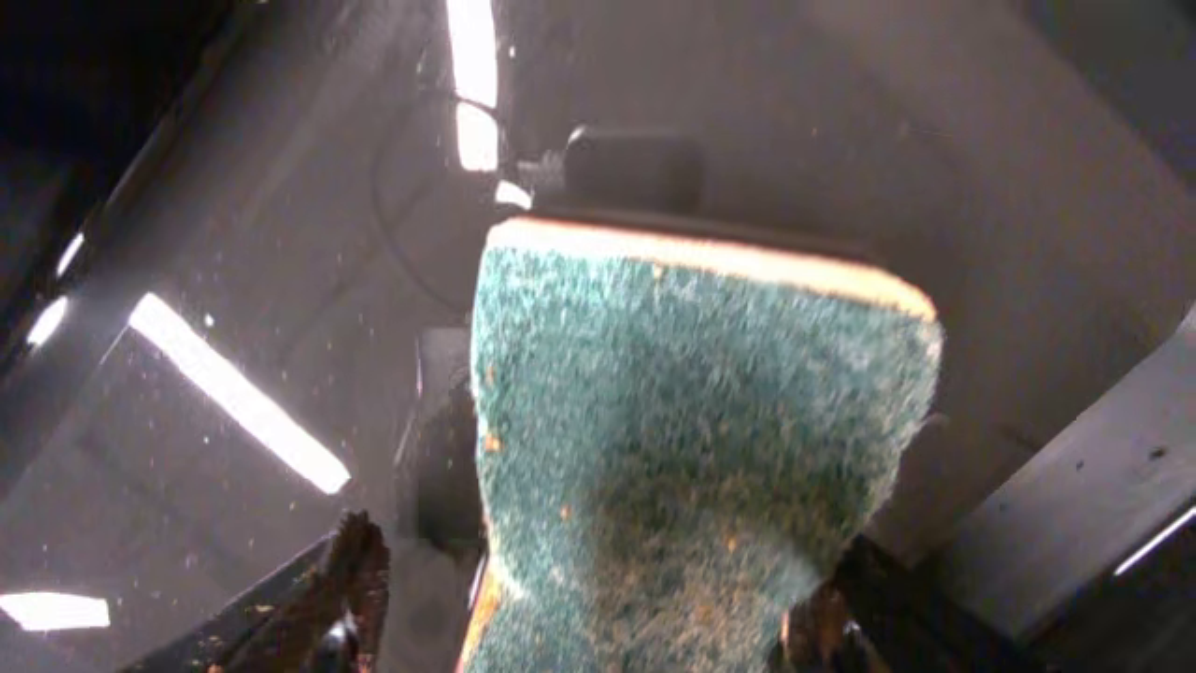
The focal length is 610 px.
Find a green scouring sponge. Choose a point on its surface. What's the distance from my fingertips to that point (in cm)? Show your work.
Where the fingertips would meet: pixel (593, 553), depth ≈ 9.5 cm
Green scouring sponge: pixel (701, 430), depth ≈ 6.9 cm
Forward = object depth − fingertip depth = 6.9 − 9.5 = -2.6 cm
Right of the fingertips ≈ 1.3 cm
Down from the fingertips ≈ -2.3 cm
Straight-line distance = √(forward² + right² + down²) = √((-2.6)² + 1.3² + (-2.3)²) = 3.7 cm
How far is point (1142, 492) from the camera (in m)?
0.10
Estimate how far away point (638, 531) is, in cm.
7.3
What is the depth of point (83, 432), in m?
0.11
